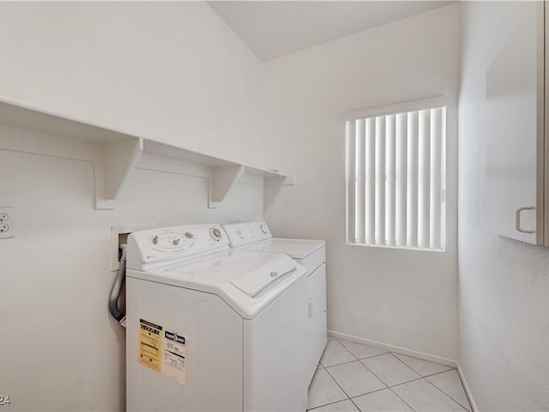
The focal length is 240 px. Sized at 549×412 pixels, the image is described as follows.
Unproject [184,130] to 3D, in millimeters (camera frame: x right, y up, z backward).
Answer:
(-623, 521, -1605)

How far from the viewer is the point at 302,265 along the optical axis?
1.52m

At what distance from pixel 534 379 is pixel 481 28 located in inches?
64.3

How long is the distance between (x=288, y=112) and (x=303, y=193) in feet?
2.88

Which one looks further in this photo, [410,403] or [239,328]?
[410,403]

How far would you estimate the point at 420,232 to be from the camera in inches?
80.1

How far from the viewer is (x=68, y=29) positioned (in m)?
0.98

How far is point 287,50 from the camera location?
246 centimetres

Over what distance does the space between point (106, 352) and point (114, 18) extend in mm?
1670

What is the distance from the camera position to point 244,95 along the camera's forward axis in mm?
2328

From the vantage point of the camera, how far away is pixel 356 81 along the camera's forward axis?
2.24 meters

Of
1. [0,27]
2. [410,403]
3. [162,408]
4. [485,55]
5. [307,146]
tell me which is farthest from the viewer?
[307,146]

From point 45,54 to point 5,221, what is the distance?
0.67m

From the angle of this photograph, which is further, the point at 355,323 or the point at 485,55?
the point at 355,323

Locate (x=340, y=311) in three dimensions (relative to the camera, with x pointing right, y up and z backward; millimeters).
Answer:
(616, -995, -2272)

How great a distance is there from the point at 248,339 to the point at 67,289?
32.8 inches

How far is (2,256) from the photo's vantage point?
817 mm

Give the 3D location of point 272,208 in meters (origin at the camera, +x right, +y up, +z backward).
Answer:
(-0.03, -0.02, -2.59)

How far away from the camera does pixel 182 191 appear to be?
1.58 metres

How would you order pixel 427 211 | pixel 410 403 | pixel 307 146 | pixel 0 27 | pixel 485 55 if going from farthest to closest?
pixel 307 146
pixel 427 211
pixel 410 403
pixel 485 55
pixel 0 27

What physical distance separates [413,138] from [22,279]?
2553 millimetres

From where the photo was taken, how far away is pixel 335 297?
2.29 m

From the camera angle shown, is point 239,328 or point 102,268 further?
point 102,268
